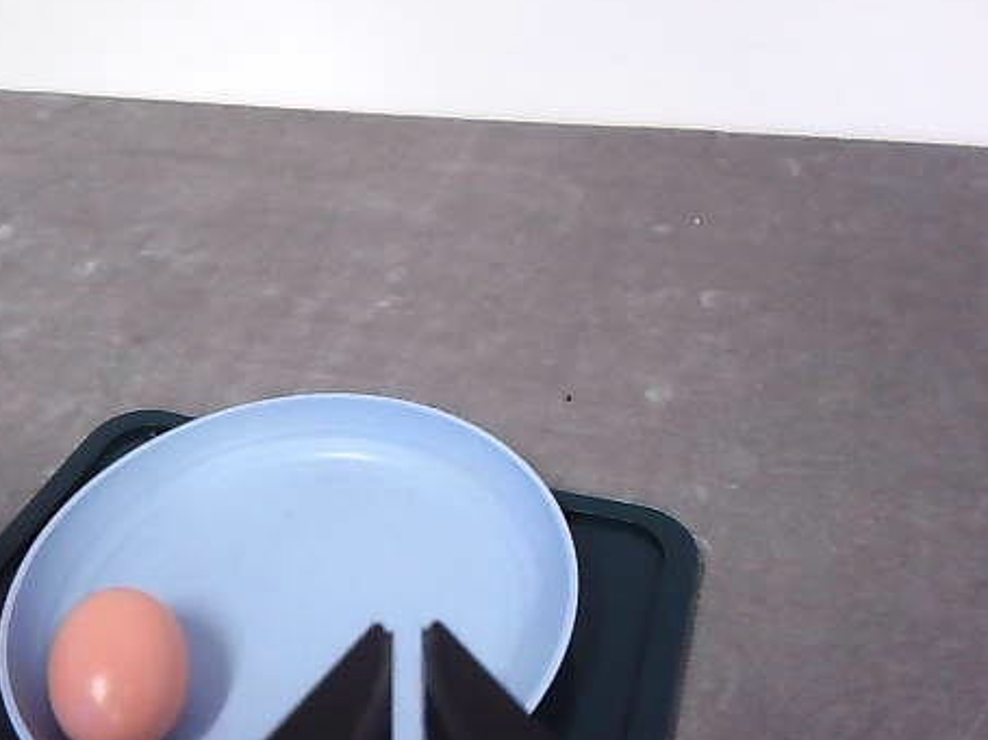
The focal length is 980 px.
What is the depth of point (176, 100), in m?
0.753
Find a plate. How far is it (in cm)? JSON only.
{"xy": [289, 521], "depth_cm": 39.2}
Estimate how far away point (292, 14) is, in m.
0.683
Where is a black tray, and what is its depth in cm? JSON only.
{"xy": [609, 706], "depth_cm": 32.6}
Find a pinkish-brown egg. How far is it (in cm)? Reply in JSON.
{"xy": [116, 662], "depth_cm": 30.3}
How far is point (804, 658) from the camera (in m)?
0.340
